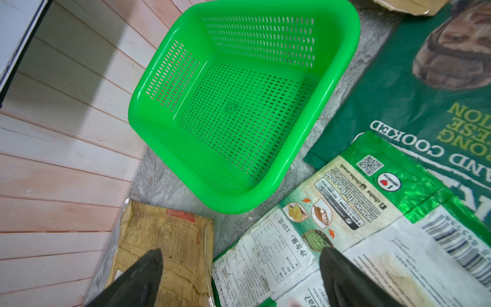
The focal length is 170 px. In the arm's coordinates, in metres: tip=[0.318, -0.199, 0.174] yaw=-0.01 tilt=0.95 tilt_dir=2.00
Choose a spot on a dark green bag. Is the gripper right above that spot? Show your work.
Dark green bag: at (420, 98)
Spot straight below the gripper: (302, 236)
Error right in the picture: about 0.148 m
Error up in the picture: about 0.137 m
Picture right, in the arm's axes = (cos(yaw), sin(yaw)) = (cos(-0.01), sin(-0.01)) = (1.000, -0.010)
Picture up, in the arm's axes = (-sin(yaw), cos(yaw)) = (0.010, 1.000)
Move = error right * picture right + error up * picture up = 0.148 * (1.000, -0.010) + 0.137 * (0.010, 1.000) = (0.149, 0.136) m
Target = tip + move = (0.318, -0.199) + (0.149, 0.136) = (0.467, -0.063) m
Length of the move = sqrt(0.149^2 + 0.136^2) = 0.202 m
Lined up (within 0.02 m)? 0.202 >= 0.02, so no
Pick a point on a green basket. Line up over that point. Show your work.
Green basket: at (248, 65)
Spot straight below the gripper: (302, 236)
Error right in the picture: about -0.069 m
Error up in the picture: about 0.297 m
Picture right, in the arm's axes = (cos(yaw), sin(yaw)) = (cos(-0.01), sin(-0.01)) = (1.000, -0.010)
Picture up, in the arm's axes = (-sin(yaw), cos(yaw)) = (0.010, 1.000)
Move = error right * picture right + error up * picture up = -0.069 * (1.000, -0.010) + 0.297 * (0.010, 1.000) = (-0.066, 0.298) m
Target = tip + move = (0.318, -0.199) + (-0.066, 0.298) = (0.252, 0.099) m
Length of the move = sqrt((-0.066)^2 + 0.298^2) = 0.305 m
Already lined up (within 0.02 m)? 0.305 >= 0.02, so no
